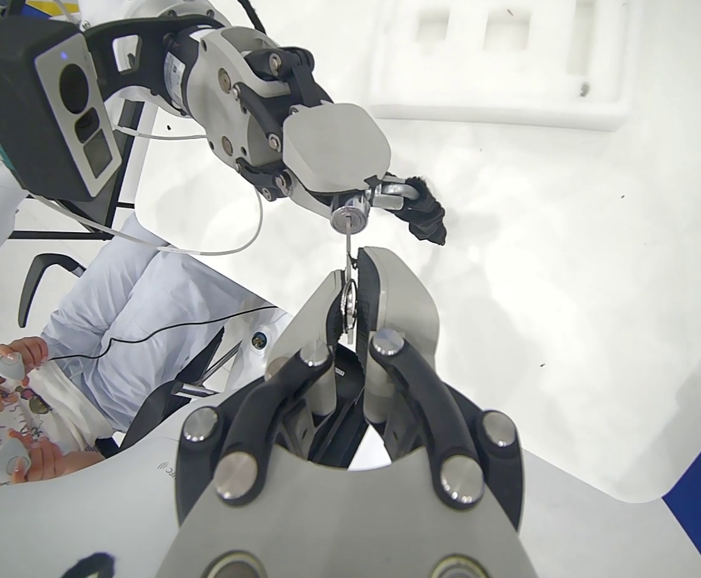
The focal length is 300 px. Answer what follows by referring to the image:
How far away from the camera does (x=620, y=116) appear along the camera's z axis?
0.28m

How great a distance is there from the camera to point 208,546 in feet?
0.17

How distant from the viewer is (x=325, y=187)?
134mm

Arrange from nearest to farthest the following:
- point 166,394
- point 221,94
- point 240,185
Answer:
1. point 221,94
2. point 240,185
3. point 166,394

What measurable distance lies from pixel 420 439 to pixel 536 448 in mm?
441

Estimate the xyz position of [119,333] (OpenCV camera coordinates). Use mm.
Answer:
(-556, 106, 732)

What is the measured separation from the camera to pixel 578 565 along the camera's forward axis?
945 millimetres

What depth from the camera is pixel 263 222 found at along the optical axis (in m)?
0.51

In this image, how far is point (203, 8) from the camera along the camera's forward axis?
0.590ft

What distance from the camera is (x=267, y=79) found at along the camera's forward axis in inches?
5.82

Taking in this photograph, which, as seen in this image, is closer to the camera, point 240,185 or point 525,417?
point 525,417

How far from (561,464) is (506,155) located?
0.41 m

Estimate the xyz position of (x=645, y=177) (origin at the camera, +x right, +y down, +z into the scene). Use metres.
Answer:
(0.347, -0.130, 0.311)

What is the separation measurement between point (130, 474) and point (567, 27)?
0.70m

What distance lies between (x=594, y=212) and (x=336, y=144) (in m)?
0.36

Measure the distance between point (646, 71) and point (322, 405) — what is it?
0.50m

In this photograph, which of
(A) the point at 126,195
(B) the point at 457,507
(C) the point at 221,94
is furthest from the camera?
(A) the point at 126,195

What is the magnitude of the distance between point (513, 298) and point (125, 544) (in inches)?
18.98

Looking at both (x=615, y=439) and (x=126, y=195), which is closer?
(x=615, y=439)

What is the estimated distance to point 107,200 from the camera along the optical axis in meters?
0.92

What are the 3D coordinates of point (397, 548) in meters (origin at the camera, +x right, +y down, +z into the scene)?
(0.008, 0.045, 0.052)

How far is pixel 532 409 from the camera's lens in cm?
39.3

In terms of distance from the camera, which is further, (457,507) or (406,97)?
(406,97)
